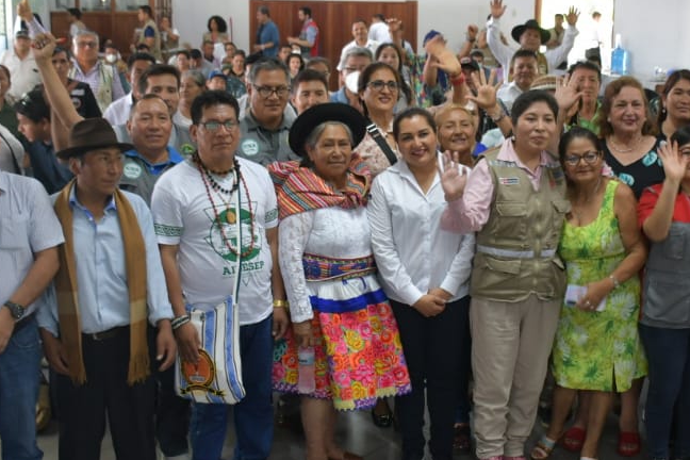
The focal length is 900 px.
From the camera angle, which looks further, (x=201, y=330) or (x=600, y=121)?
(x=600, y=121)

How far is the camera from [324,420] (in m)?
3.65

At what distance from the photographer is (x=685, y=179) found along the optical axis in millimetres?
3284

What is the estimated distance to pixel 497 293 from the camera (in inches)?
132

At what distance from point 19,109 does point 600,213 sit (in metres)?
2.67

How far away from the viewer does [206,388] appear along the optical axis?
3290mm

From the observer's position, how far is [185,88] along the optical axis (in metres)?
4.66

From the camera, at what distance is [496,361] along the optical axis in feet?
11.2

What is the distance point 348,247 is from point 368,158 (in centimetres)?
52

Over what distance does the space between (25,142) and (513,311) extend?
90.3 inches

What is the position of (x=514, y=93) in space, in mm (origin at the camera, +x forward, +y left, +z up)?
(4926, -951, 766)

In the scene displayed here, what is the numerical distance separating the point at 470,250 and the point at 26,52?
12.7 feet

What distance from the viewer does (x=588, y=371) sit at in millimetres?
3536

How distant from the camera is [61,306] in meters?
3.12

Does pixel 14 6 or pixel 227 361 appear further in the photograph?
pixel 14 6

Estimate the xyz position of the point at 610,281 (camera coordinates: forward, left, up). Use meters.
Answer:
(3.37, -1.02, -0.20)

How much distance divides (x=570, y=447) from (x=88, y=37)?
14.8 feet

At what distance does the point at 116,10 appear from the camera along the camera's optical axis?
15729 mm

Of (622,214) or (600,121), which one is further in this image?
(600,121)

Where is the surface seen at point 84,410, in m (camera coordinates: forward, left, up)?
(3.23, 0.89, -0.62)

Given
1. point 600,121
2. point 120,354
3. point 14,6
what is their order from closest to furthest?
1. point 120,354
2. point 600,121
3. point 14,6

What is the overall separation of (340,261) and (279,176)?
1.30 ft

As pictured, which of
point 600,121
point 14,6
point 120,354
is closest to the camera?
point 120,354
